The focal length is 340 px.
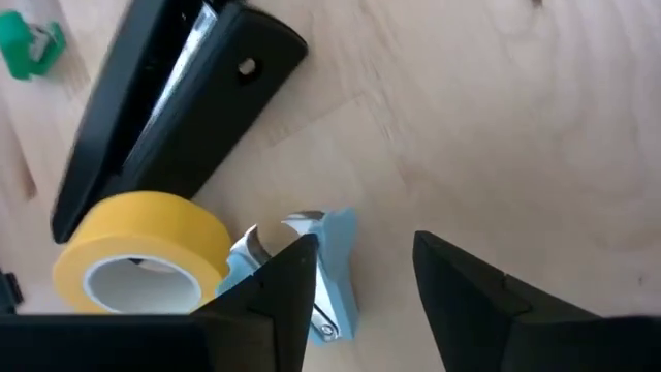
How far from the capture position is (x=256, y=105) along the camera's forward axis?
0.443ft

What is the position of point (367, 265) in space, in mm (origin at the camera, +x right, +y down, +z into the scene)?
(14, 30, 130)

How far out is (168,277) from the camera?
0.14 meters

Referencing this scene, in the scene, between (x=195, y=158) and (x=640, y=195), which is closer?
(x=640, y=195)

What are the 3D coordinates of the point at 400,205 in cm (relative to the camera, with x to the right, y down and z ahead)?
(2.5, 0.6, 12.2)

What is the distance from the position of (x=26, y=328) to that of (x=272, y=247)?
0.12 metres

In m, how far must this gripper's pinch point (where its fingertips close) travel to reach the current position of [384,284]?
0.03

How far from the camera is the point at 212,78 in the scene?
0.359 ft

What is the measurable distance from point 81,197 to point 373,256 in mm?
133

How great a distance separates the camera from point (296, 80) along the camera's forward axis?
134 millimetres

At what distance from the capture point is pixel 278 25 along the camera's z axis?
0.359 ft

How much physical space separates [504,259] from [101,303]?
150 millimetres

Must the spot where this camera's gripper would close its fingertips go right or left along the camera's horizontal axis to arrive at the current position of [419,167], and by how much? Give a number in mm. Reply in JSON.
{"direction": "right", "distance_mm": 20}

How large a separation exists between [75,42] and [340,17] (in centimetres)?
16.7

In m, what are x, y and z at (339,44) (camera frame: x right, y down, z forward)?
(0.003, -0.053, 0.124)

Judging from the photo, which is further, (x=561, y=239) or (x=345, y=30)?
(x=345, y=30)

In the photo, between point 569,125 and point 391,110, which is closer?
point 569,125

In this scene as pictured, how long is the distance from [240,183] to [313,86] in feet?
0.18

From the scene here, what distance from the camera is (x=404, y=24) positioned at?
11.4cm

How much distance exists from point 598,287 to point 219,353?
0.11 m

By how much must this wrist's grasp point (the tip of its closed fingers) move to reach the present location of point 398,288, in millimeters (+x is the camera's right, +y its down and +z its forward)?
(15, 20, 17)

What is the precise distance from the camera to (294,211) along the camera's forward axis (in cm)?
14.1

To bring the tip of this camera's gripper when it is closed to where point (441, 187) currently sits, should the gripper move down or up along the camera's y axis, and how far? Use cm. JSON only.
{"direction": "up", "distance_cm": 1.8}

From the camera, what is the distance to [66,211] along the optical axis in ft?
0.52

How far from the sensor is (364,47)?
12.1cm
